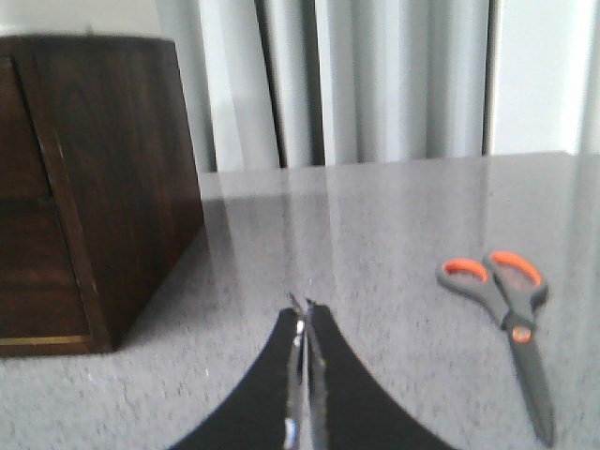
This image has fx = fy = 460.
What's the depth to the scissors located at (x=509, y=300)?
1) 640 millimeters
2) 329 millimeters
=> 2
Is the drawer located at (x=40, y=300) at a distance of less than 500 millimeters from the tips of the gripper fingers?
1) No
2) Yes
=> 2
The scissors located at (x=509, y=300), left of the hand or right of it?
1) left
2) right
=> 2
